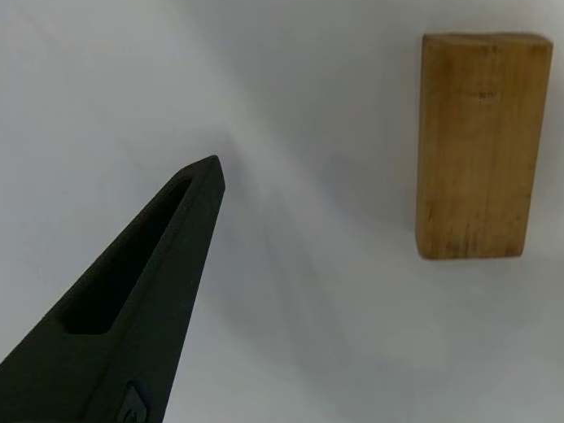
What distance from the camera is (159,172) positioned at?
17.7cm

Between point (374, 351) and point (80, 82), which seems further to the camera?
point (374, 351)

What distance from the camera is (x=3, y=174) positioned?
18.3 centimetres

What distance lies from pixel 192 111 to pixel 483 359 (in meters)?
0.143

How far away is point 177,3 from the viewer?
0.507 ft

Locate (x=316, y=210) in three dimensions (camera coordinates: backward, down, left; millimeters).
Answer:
(-178, 0, -12)

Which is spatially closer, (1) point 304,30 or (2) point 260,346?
(1) point 304,30

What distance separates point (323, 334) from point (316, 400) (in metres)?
0.033

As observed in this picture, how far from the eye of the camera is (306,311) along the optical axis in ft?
0.644

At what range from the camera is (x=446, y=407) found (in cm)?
21.2

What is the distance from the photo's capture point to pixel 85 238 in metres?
0.191

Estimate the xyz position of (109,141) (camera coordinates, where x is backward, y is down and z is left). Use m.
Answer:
(-0.175, -0.022, 0.053)

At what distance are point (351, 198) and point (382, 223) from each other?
0.56 inches

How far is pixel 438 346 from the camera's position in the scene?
199 mm

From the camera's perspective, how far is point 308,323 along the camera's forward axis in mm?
199

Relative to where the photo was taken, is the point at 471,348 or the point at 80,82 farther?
the point at 471,348

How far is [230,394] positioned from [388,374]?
63mm

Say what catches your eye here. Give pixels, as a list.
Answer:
- rectangular block [483,144]
